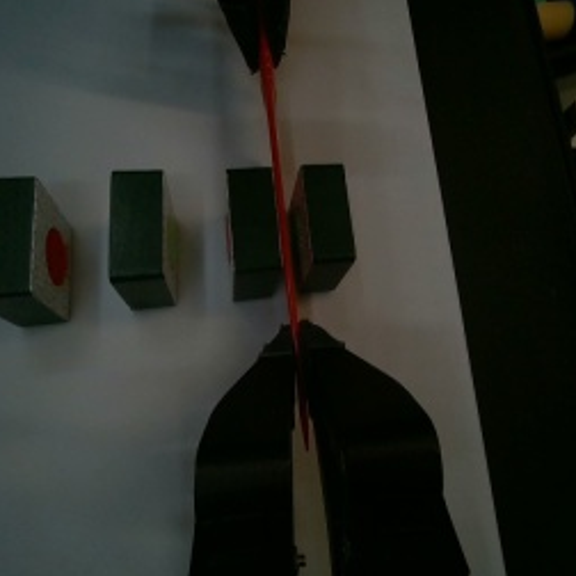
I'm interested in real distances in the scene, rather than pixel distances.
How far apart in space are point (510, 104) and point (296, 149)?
15.0cm

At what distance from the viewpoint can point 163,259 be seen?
13.3 centimetres

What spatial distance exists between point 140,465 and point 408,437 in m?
0.118

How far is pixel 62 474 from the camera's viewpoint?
14.1 cm

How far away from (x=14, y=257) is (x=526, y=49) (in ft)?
1.029

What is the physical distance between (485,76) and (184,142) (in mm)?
199

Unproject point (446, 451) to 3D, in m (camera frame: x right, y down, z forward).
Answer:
(0.076, 0.058, 0.166)

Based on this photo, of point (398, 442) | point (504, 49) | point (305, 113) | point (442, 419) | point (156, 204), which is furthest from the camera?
point (504, 49)

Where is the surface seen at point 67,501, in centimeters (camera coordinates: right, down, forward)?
(-8.8, 6.4, 13.9)

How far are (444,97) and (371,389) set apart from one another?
0.624 ft

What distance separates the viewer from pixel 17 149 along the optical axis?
17.3 centimetres

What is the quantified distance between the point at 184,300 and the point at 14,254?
0.212ft

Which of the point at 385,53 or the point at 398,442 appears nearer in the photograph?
the point at 398,442

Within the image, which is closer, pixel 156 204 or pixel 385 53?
pixel 156 204

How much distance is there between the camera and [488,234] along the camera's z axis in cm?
20.1

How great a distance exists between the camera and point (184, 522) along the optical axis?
143 millimetres

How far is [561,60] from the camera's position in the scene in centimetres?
44.8

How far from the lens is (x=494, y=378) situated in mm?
179

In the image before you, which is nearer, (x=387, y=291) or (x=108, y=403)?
(x=108, y=403)

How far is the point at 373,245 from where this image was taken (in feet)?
0.616

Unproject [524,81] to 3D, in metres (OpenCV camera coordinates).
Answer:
(0.161, -0.106, 0.236)

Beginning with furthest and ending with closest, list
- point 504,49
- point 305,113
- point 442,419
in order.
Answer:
point 504,49
point 305,113
point 442,419

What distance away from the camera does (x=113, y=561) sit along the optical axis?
0.137m
